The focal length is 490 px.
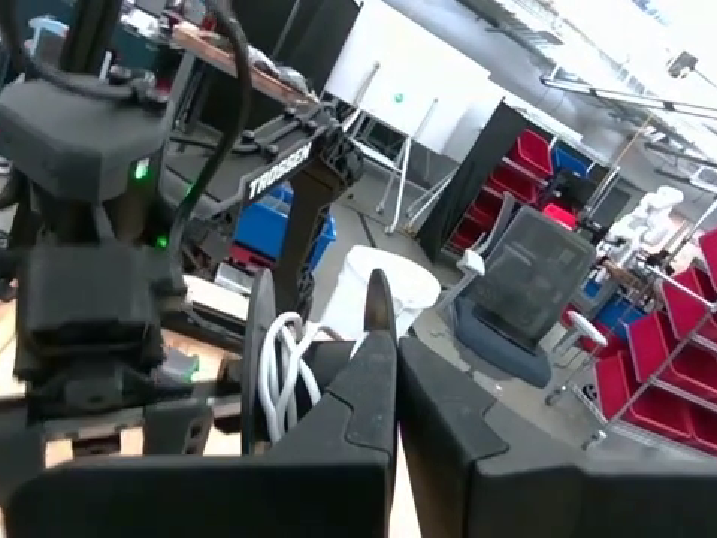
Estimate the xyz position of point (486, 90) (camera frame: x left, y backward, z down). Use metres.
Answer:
(-1.292, -4.929, -1.808)

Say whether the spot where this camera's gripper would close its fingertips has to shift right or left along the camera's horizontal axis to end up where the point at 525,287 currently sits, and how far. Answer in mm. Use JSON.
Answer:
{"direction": "right", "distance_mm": 849}

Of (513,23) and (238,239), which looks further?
(513,23)

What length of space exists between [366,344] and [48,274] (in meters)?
0.146

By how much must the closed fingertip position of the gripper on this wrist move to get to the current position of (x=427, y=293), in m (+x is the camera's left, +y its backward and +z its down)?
(-0.281, -1.927, 0.085)

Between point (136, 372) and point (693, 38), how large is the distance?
5.220m

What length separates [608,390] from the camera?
3.076m

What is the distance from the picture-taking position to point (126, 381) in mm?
219

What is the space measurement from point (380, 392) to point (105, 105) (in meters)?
0.222

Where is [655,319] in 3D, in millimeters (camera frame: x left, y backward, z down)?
(-1842, -3022, 312)

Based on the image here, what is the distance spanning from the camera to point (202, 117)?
318.6cm

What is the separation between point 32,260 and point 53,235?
0.215 feet

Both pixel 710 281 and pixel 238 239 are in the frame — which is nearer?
pixel 238 239

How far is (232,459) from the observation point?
35mm

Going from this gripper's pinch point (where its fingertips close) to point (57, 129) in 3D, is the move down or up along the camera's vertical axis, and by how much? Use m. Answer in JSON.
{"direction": "up", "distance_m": 0.079}

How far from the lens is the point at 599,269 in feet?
11.588

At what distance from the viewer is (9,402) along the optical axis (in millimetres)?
197

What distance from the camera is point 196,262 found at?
33.8 cm

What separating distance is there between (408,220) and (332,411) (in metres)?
5.309

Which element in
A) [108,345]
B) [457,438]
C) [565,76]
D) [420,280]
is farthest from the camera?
[565,76]

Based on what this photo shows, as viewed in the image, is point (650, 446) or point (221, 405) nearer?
point (221, 405)

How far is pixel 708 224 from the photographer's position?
3.315 meters

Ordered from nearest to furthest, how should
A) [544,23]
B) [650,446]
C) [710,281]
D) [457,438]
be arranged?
[457,438] < [710,281] < [650,446] < [544,23]

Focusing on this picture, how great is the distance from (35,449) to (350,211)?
190.52 inches

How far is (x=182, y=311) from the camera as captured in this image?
28.60 inches

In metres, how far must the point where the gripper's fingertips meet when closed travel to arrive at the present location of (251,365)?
0.033

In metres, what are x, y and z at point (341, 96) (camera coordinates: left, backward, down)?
(0.176, -4.889, -1.740)
